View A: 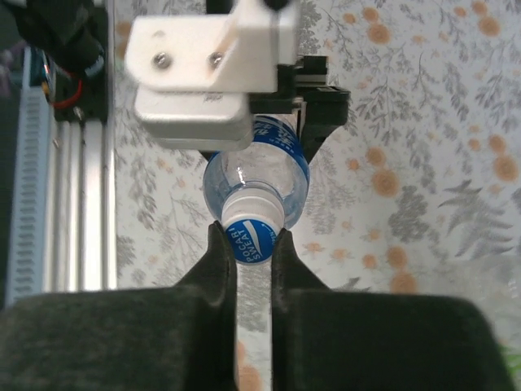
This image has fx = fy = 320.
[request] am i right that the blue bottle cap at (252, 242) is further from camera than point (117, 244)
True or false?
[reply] False
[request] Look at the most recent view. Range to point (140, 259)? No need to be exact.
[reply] Approx. 0.41 metres
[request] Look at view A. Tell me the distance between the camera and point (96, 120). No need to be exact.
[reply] Approx. 0.45 metres
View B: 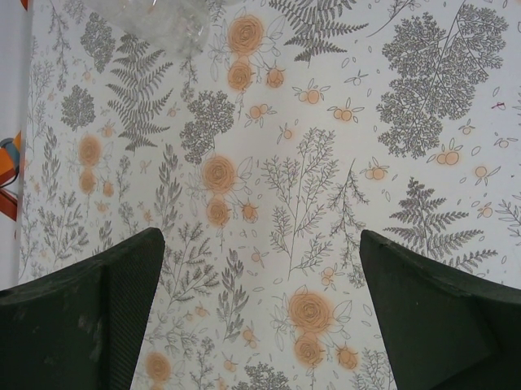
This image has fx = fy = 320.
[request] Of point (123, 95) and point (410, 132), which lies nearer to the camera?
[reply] Point (410, 132)
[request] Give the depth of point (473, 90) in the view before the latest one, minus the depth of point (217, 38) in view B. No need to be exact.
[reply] 0.18 metres
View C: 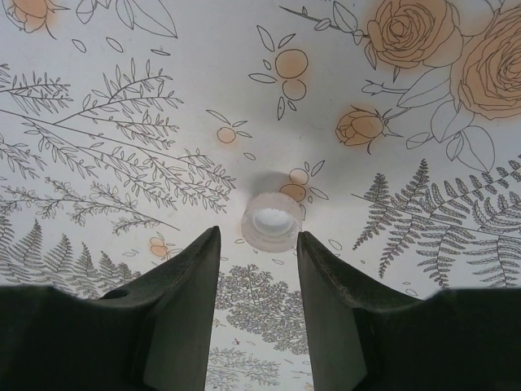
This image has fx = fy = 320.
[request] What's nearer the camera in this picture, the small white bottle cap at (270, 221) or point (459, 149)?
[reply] Point (459, 149)
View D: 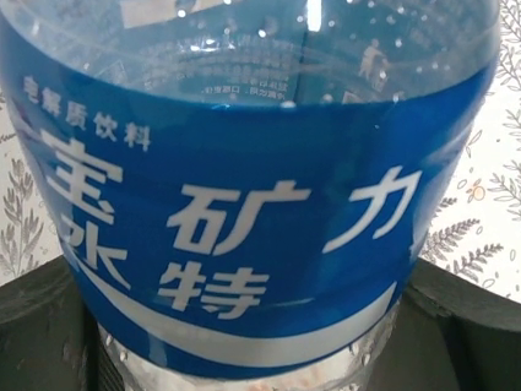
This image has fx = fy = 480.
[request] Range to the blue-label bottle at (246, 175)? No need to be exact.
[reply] Approx. 0.05 metres
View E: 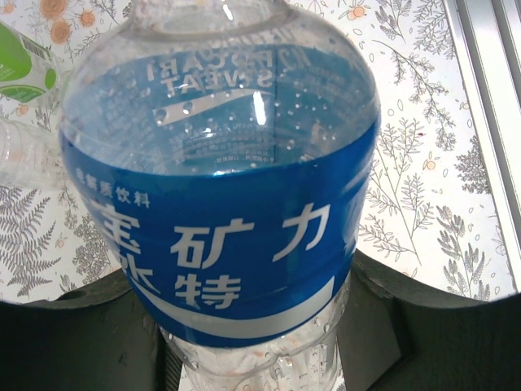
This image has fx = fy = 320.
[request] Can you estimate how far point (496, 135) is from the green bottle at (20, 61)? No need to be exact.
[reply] Approx. 0.46 metres
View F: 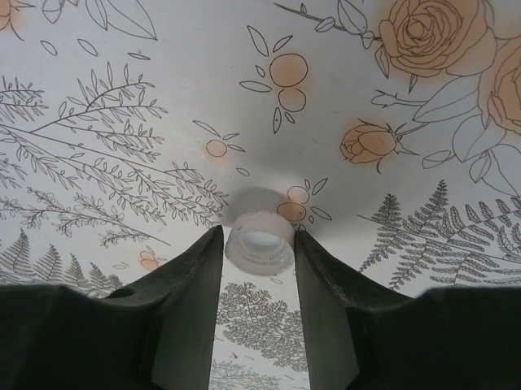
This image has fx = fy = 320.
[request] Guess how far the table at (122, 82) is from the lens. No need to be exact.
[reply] Approx. 0.12 metres
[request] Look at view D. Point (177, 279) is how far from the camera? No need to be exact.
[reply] Approx. 0.05 metres
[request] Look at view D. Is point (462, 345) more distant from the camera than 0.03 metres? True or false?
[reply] True
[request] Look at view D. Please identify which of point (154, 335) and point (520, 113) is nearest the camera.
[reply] Point (154, 335)
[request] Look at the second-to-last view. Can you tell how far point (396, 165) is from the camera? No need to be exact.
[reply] Approx. 0.30 metres
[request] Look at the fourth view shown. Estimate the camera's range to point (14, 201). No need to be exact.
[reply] Approx. 0.35 metres
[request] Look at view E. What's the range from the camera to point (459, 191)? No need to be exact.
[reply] Approx. 0.29 metres
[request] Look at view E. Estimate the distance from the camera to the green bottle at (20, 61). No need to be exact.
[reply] Approx. 0.31 metres
